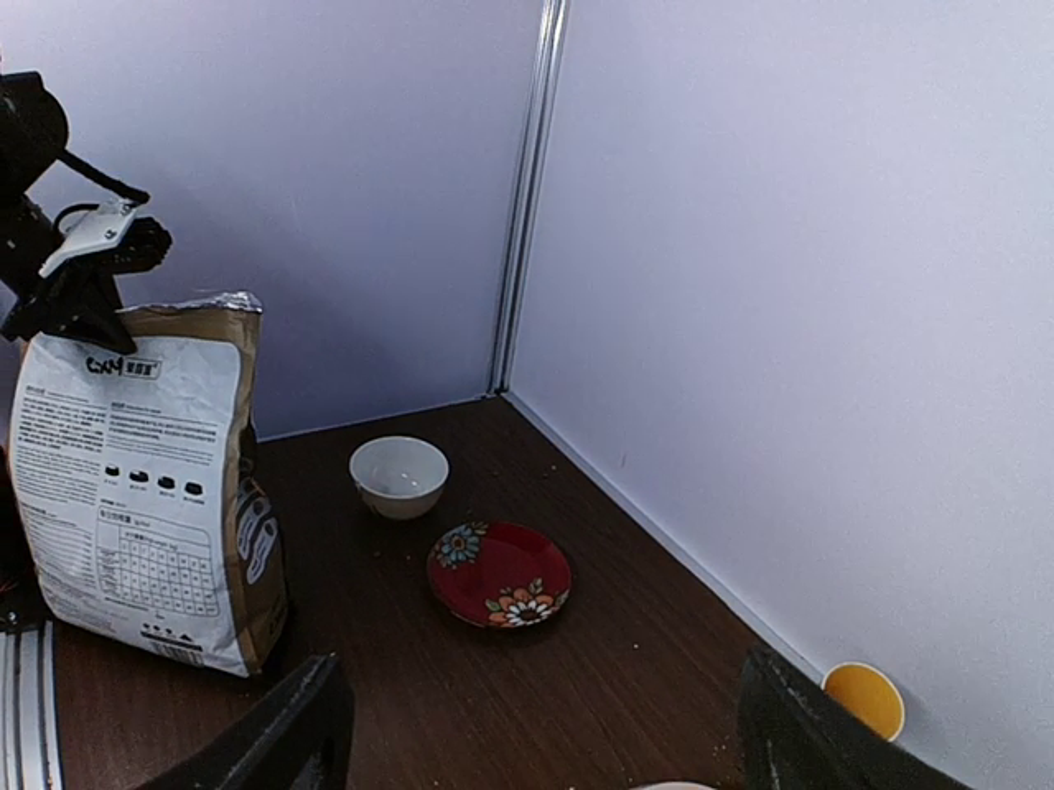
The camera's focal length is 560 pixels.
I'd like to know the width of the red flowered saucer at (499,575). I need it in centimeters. 15.4 cm
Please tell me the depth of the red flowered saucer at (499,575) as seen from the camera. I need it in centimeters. Close to 58.9 cm.
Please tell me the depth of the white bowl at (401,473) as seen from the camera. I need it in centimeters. Maybe 67.6 cm.
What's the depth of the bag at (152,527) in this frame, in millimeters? Maybe 351 mm.
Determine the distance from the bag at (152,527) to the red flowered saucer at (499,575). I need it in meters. Straight line: 0.362 m.
